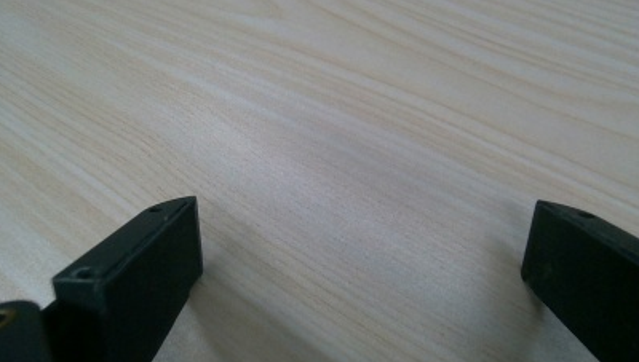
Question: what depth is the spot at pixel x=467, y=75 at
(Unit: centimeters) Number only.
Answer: 13.6

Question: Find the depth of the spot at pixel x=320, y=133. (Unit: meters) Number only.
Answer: 0.126

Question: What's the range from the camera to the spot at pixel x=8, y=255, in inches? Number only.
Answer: 4.3

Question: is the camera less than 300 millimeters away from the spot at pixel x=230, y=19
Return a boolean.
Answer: True

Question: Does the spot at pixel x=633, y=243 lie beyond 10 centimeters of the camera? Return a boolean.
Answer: False

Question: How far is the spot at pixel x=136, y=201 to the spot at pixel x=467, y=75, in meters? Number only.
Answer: 0.130

